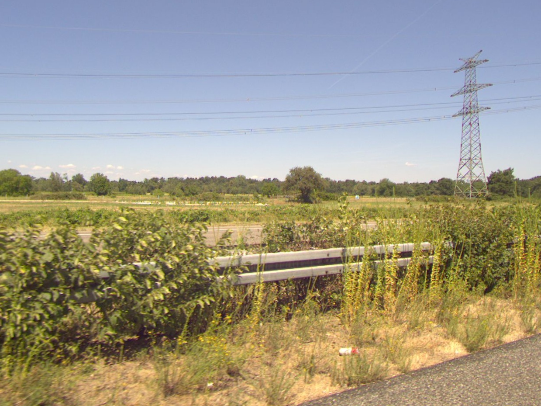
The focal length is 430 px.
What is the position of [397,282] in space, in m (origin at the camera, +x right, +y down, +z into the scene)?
(1.66, 1.01, 5.91)

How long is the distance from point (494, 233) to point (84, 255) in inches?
217

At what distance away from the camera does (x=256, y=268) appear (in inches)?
167

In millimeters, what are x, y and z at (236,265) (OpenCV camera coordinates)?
(-341, 572, 4130)

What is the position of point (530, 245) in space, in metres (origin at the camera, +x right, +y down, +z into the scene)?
(4.22, 0.66, 7.49)

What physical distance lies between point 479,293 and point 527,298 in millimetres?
565

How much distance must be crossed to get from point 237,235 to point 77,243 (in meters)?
1.62

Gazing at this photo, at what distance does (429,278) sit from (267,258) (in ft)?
11.6

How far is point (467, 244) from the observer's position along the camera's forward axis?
21.1 ft

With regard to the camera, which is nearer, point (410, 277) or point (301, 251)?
point (301, 251)

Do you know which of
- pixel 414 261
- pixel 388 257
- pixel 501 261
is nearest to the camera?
pixel 388 257

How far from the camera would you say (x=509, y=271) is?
23.2 ft

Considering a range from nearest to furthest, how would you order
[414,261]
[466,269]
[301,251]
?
[301,251] < [414,261] < [466,269]

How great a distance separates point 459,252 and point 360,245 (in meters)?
2.10

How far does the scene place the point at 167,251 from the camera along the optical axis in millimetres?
4285

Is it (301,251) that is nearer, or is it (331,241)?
(301,251)

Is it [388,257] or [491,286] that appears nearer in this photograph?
[388,257]

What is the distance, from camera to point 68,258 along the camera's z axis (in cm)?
341

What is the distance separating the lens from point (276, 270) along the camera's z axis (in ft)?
15.5

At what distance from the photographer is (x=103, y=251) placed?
11.4 ft

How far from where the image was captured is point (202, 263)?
12.9ft

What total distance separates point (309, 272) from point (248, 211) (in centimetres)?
2295

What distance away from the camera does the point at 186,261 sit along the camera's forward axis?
375cm
